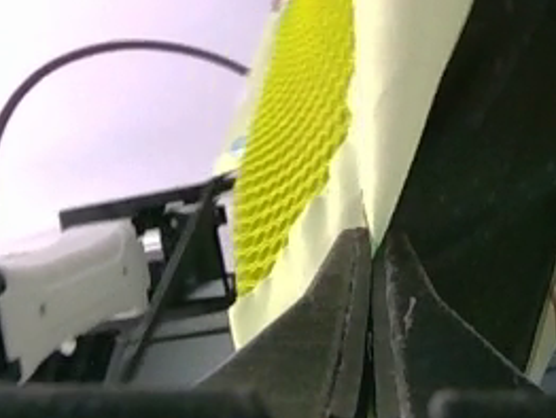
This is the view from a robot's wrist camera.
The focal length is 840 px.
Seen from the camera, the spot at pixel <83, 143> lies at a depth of 929 mm.
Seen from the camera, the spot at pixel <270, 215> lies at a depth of 168 mm.
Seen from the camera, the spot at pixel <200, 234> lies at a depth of 578 mm.
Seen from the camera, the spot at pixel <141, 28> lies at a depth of 817 mm.
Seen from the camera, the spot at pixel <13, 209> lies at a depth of 1017 mm.
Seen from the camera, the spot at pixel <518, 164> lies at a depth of 179 mm.
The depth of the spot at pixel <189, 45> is 821 mm.
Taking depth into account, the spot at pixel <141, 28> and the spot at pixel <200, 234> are 316 mm apart.
